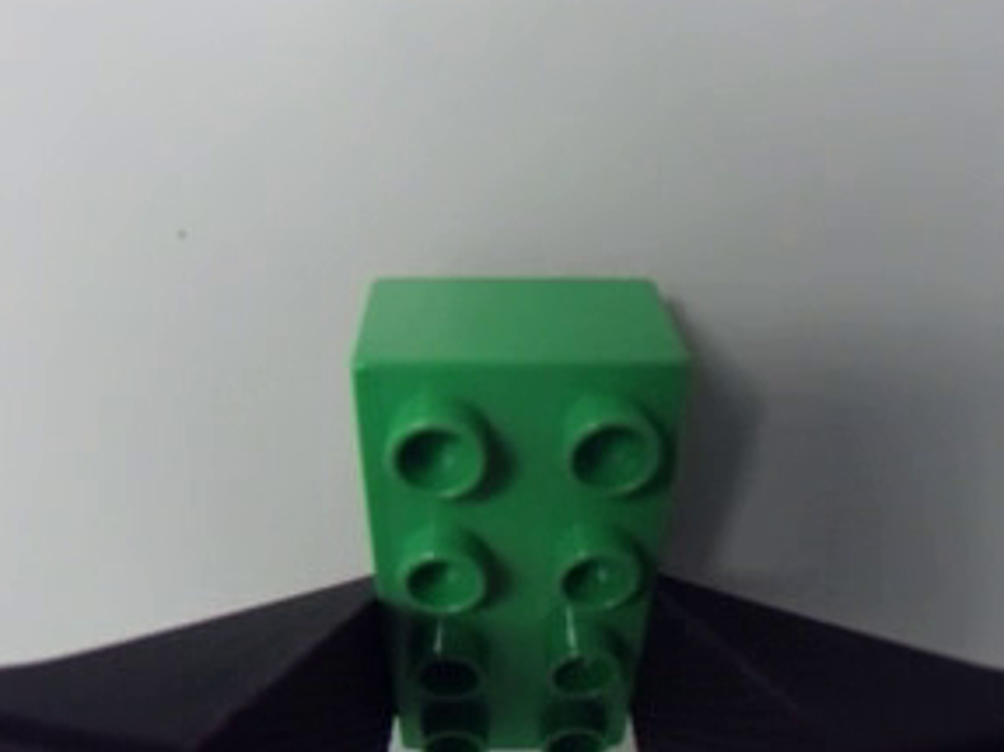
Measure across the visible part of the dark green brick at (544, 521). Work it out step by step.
Real size ≈ 3.2 cm
Endpoints: (369, 521), (666, 521)
Size in pixels = 666 − 369 = 297 px
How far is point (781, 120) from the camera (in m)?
0.083
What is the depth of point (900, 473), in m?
0.099
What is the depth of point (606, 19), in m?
0.081
